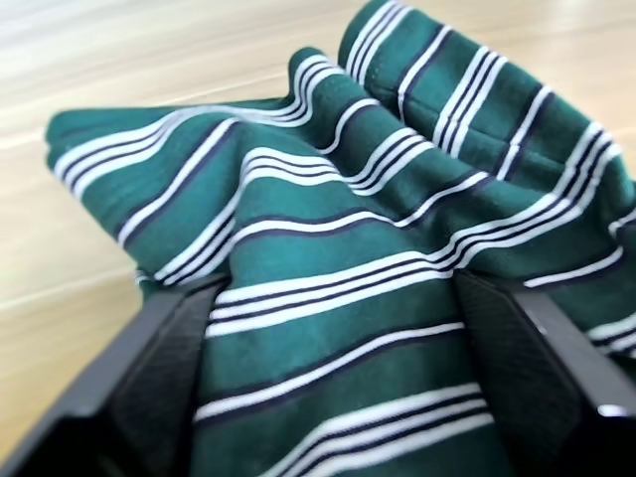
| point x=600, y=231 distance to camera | 90 millimetres |
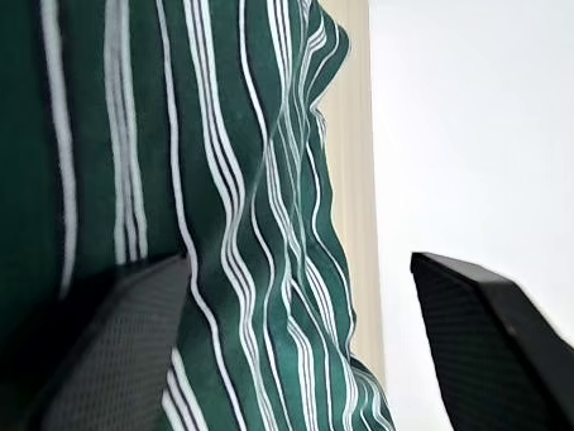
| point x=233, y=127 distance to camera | 129 millimetres |
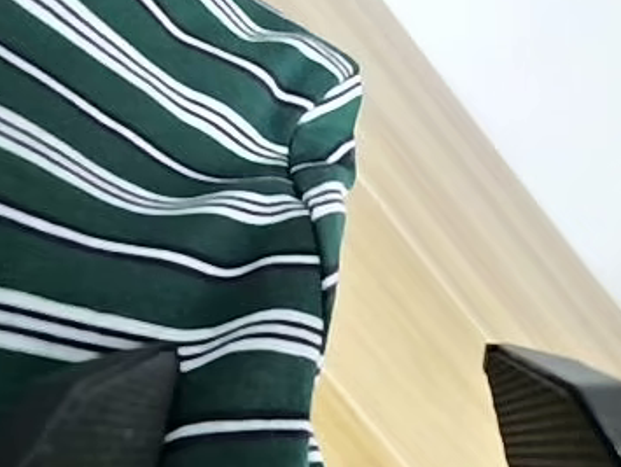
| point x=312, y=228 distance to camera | 145 millimetres |
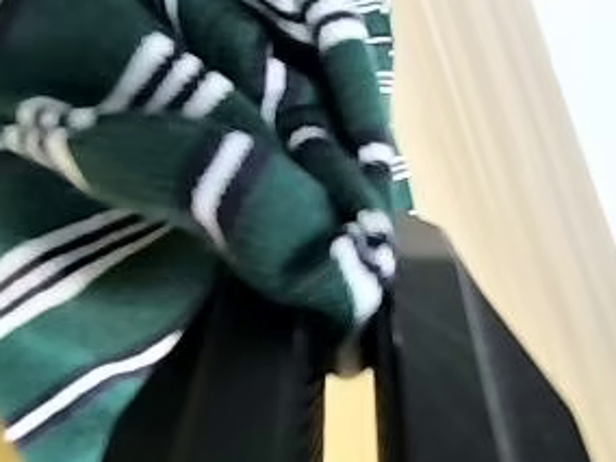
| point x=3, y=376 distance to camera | 105 millimetres |
